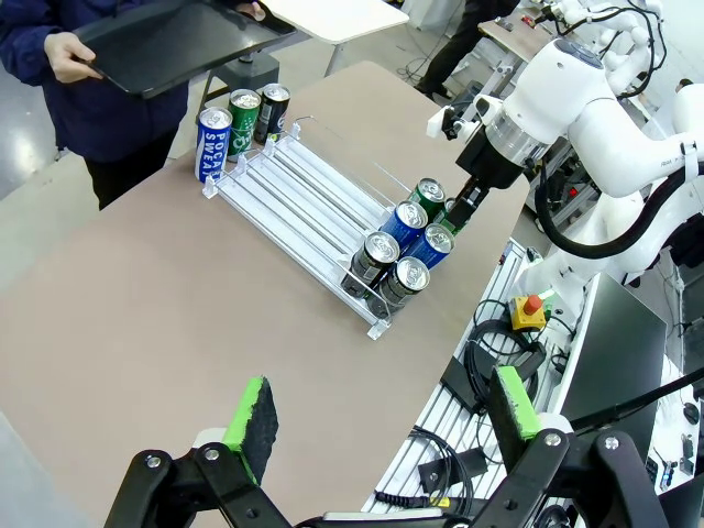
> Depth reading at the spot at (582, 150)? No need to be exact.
43 centimetres
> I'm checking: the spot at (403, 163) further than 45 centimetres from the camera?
yes
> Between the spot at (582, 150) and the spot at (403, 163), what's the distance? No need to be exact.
47 centimetres
